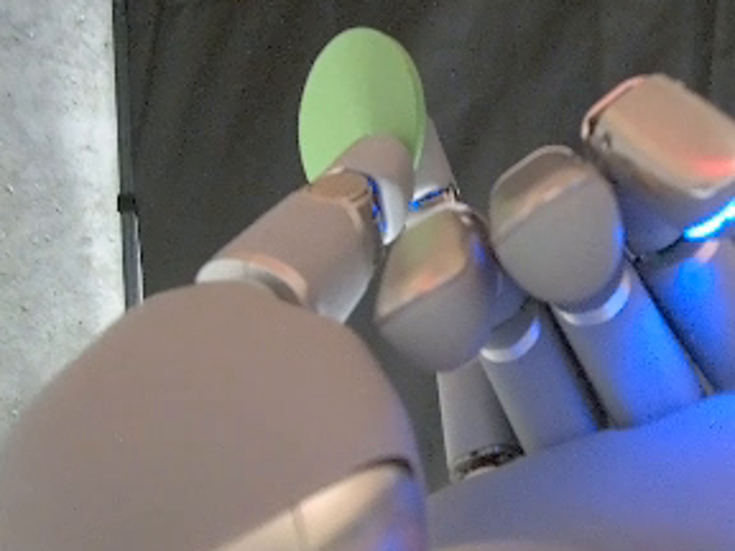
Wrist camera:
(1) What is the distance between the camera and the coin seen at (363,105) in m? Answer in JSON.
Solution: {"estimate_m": 0.145}
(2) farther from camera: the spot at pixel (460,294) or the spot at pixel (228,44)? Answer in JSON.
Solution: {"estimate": "spot at pixel (228,44)"}
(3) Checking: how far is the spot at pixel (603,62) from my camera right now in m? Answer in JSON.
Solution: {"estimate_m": 0.517}
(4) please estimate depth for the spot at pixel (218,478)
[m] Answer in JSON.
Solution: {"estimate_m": 0.052}
